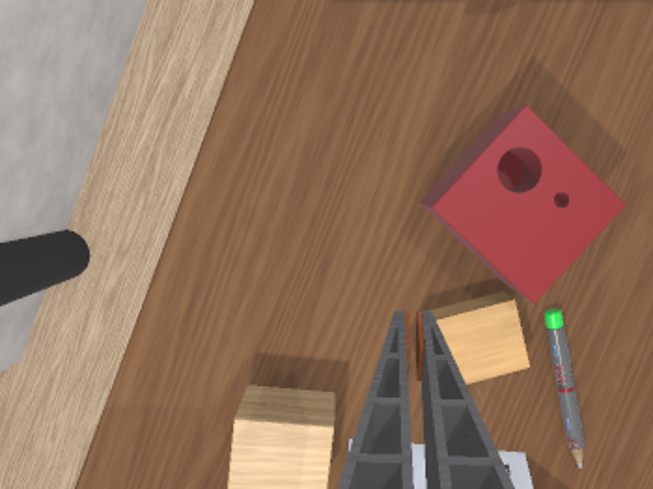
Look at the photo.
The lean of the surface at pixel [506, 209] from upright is 90 degrees.
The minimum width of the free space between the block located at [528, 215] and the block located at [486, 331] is 0.4 cm.
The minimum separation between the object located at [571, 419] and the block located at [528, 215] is 2.8 cm.
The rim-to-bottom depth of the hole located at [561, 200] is 1.1 cm.
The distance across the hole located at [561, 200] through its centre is 0.9 cm.
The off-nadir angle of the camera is 7 degrees.
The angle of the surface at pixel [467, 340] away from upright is 90 degrees.
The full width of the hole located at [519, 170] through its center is 2.5 cm.
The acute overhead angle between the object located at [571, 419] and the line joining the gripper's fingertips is 76 degrees.
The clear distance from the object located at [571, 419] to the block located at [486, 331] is 2.1 cm.
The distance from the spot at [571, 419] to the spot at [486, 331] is 8.9 cm.
